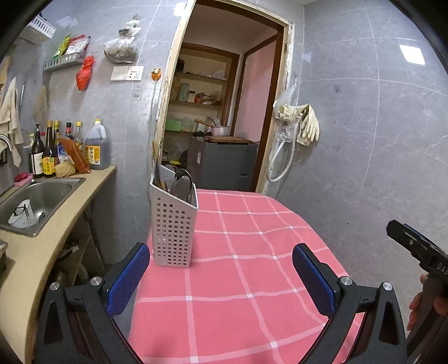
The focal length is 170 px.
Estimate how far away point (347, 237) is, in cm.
66.4
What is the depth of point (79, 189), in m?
0.479
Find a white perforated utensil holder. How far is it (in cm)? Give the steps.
Pixel: (173, 217)
Opposite edges: (151, 222), (195, 222)
Span in pixels = 195 - 151 = 44 px
Real span ≈ 7.1 cm
Depth = focal length · real span / span in pixels = 170 · 7.1 / 44 = 27.4 cm
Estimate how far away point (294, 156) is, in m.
1.046
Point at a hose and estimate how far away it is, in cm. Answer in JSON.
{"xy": [293, 143], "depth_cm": 93.7}
